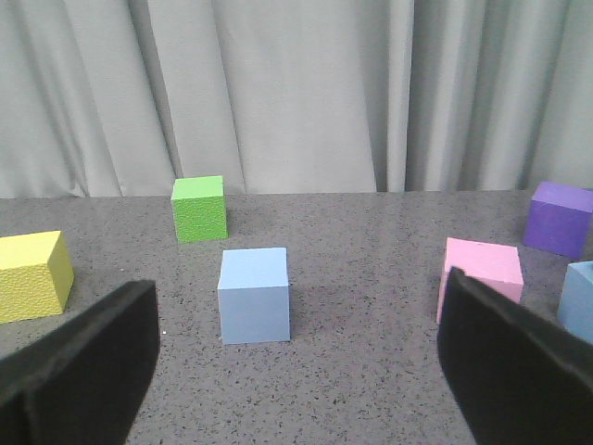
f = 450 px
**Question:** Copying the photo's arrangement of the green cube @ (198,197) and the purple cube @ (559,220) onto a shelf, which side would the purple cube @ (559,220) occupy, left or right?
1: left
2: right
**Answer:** 2

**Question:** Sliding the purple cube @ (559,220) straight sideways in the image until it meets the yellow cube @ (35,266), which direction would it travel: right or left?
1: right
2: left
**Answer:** 2

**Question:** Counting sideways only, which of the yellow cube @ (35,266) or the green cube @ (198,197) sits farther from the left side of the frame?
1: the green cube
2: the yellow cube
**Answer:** 1

